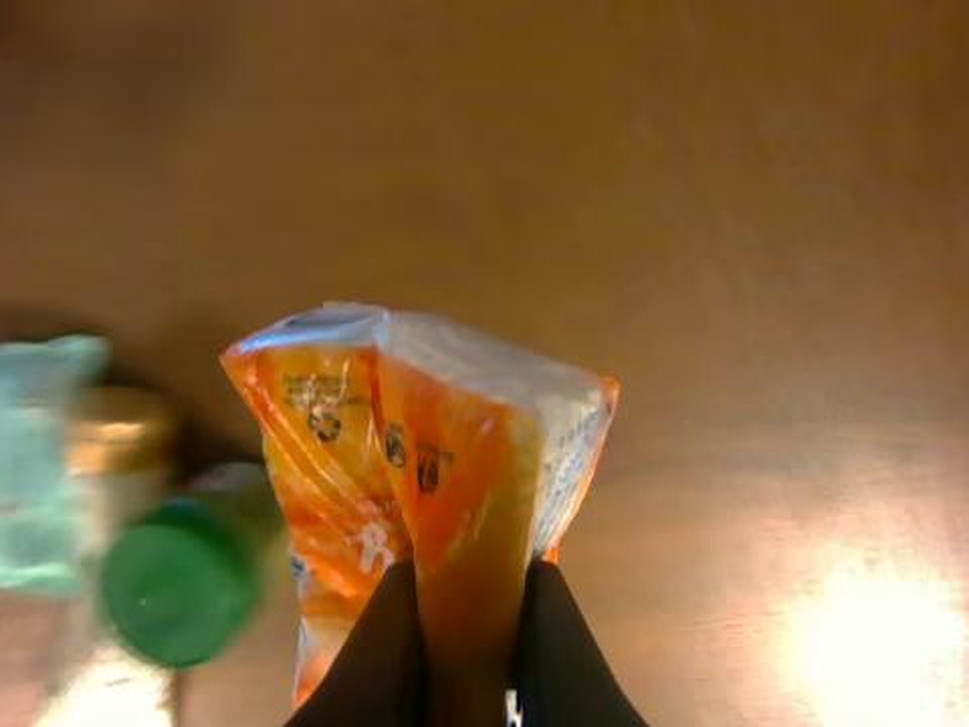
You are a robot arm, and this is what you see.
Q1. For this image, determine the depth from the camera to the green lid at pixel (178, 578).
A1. approximately 26.1 cm

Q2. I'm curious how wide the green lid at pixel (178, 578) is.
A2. approximately 6.6 cm

